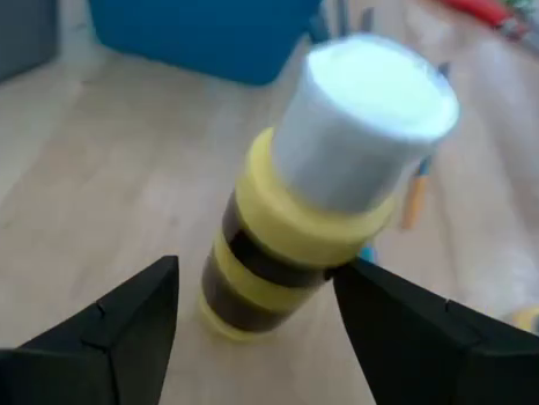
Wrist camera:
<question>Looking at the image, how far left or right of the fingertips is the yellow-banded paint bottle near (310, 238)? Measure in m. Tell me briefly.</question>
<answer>Just about 0.009 meters right.</answer>
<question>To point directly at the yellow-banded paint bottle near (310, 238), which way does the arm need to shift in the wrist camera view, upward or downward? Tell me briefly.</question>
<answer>In the picture, up.</answer>
